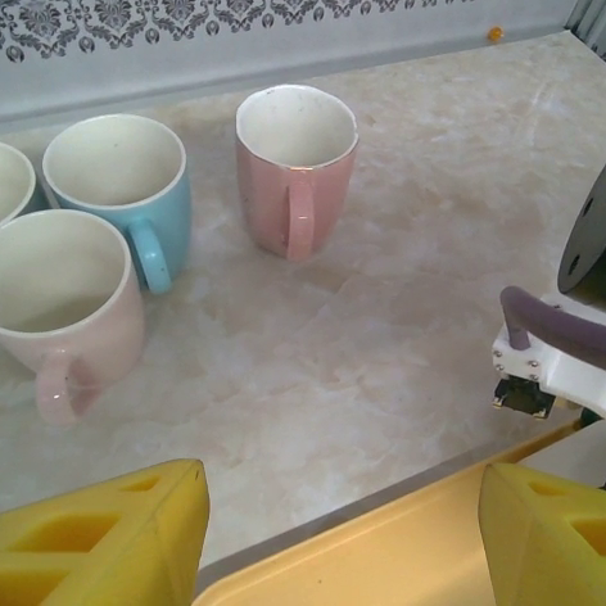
My fingers reach the light blue mug at (116, 168) once I move 6 inches left, 0 inches up and 11 inches forward.
Distance from the fingertips to the pale pink mug at (48, 281): 11 inches.
